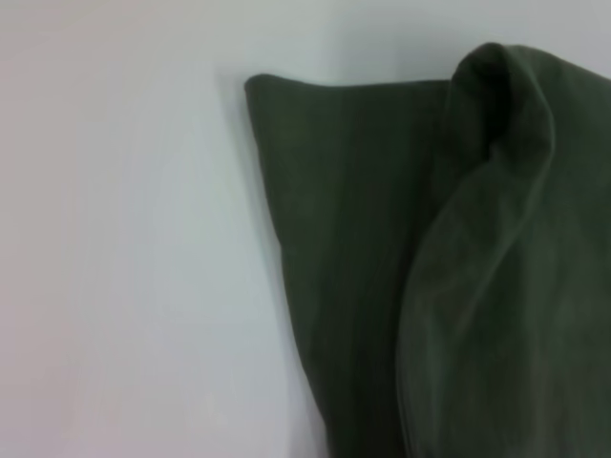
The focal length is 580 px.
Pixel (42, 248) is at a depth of 7.3 in.
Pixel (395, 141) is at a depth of 9.7 in.
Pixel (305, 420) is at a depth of 8.0 in.
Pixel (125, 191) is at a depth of 7.9 in.
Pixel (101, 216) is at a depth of 7.7 in.
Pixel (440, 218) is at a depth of 8.6 in.
